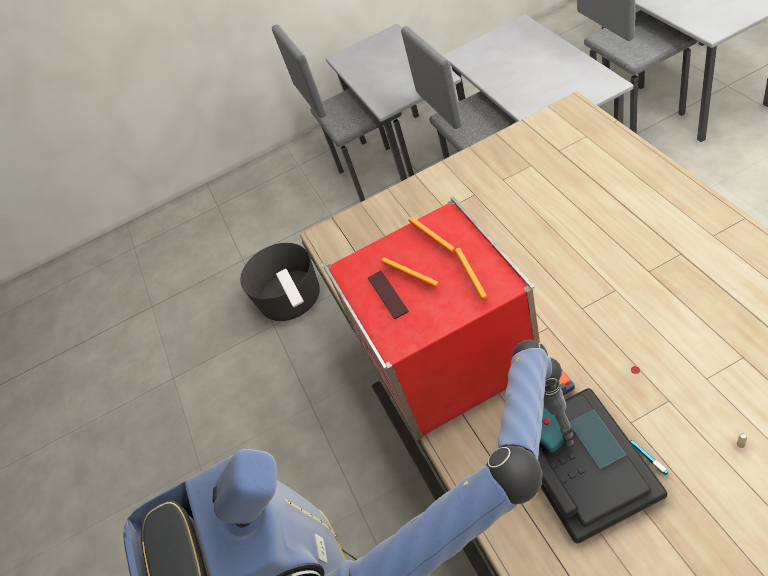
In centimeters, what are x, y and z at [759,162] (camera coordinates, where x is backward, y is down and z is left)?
(-369.7, -66.3, -198.5)

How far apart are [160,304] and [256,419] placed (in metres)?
1.129

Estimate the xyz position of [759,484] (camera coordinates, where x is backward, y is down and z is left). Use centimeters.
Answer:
(-194.0, 54.5, -104.1)

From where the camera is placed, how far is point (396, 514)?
9.670ft

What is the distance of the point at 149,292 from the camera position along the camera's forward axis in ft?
13.875

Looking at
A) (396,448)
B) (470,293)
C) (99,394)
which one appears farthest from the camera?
(99,394)

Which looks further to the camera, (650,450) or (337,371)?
(337,371)

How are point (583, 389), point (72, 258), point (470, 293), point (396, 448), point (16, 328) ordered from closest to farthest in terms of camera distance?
point (470, 293) → point (583, 389) → point (396, 448) → point (16, 328) → point (72, 258)

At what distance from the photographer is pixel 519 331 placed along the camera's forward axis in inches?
84.16

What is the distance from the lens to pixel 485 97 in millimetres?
3796

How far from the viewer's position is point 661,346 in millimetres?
2287

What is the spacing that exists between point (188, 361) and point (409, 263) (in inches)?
79.13

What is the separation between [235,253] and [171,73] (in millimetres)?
1154

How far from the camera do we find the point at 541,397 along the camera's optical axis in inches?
65.10

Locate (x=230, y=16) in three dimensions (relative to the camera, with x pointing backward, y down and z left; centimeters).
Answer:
(-416.9, -161.8, 91.5)

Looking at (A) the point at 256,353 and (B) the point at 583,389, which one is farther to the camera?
(A) the point at 256,353

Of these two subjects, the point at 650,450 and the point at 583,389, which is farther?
the point at 583,389

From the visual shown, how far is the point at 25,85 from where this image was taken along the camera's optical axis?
12.902 ft

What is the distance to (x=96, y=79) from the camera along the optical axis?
4.073 m

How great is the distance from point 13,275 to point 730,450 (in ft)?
14.343

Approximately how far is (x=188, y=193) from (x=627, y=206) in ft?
10.158

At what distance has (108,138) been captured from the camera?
4324 millimetres

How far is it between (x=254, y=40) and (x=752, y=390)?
3452 mm
